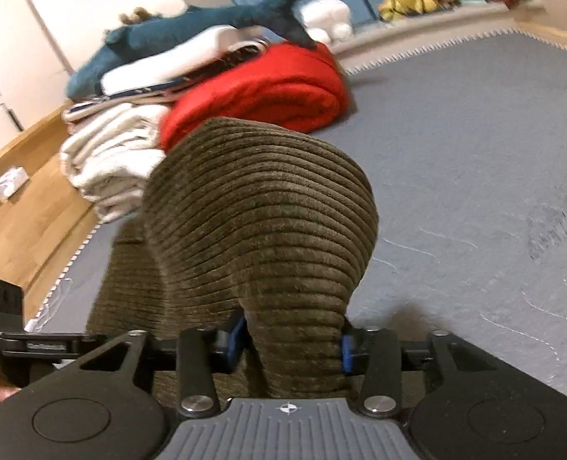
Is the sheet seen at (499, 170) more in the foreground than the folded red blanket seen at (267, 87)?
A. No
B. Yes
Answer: B.
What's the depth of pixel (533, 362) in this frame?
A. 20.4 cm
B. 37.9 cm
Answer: A.
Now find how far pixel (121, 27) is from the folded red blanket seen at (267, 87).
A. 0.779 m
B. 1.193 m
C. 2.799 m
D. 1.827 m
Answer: A.
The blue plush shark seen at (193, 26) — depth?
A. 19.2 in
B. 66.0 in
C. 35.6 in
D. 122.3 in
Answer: C.
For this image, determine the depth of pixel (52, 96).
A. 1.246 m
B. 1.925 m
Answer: A.
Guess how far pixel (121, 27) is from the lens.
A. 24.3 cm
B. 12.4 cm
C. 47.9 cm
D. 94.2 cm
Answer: D.
